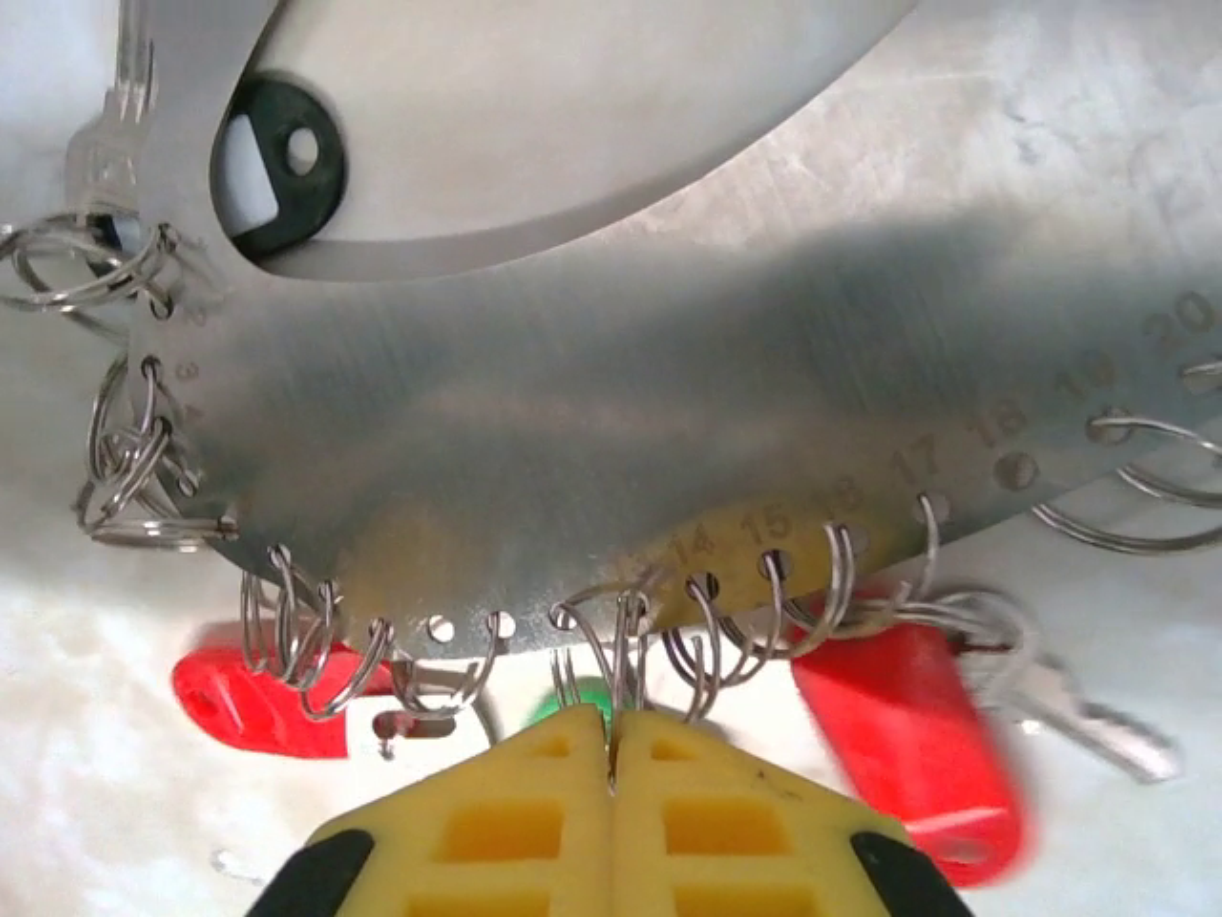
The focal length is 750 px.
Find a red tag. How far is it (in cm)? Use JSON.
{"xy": [902, 725], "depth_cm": 10.3}
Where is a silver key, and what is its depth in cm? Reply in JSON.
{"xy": [1045, 692], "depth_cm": 10.1}
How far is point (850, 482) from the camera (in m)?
0.093
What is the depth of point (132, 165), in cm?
10.9
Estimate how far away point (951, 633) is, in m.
0.102
